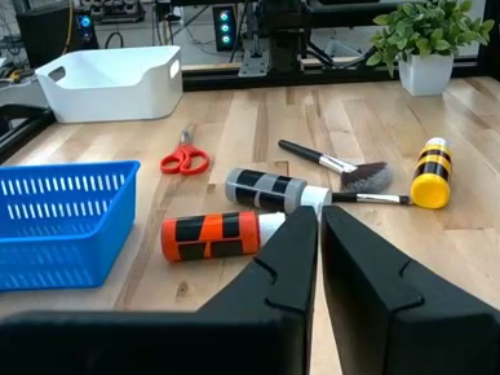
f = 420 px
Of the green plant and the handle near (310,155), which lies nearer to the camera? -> The handle.
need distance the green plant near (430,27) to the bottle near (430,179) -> 31cm.
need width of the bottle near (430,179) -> 3cm.
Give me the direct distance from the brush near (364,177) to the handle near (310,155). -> 8cm.
